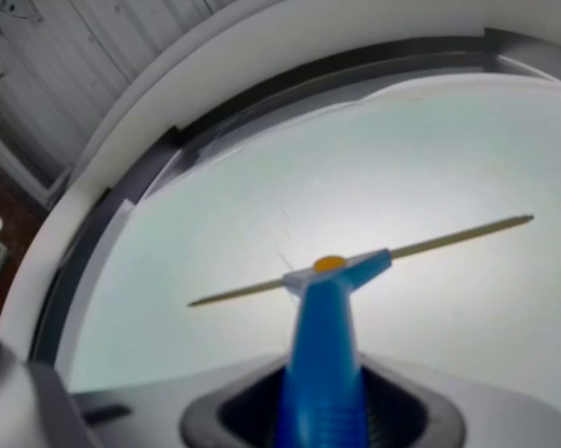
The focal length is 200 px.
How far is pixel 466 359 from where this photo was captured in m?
0.074

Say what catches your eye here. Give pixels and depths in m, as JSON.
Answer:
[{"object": "blue handle", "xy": [328, 363], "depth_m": 0.066}, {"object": "blade", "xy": [450, 241], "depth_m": 0.131}]

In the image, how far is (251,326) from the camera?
0.578 feet

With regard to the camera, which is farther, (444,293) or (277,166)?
(277,166)

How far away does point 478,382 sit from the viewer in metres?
0.060

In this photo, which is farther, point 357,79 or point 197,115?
point 197,115

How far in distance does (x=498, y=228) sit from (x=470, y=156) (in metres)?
0.117

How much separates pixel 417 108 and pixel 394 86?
120 millimetres

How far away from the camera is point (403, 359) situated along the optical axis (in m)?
0.098

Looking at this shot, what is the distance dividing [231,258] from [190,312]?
0.283 feet

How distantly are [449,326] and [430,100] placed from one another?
417mm

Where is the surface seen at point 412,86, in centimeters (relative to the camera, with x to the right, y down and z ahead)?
(26.7, -31.9, 34.1)

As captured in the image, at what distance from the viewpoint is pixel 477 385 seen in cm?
6.0

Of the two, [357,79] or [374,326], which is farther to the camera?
[357,79]

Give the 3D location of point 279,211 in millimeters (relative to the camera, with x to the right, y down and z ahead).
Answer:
(-2, -17, 266)

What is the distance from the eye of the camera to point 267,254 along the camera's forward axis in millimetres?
225

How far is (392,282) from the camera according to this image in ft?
0.448

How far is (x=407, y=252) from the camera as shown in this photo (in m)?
0.146
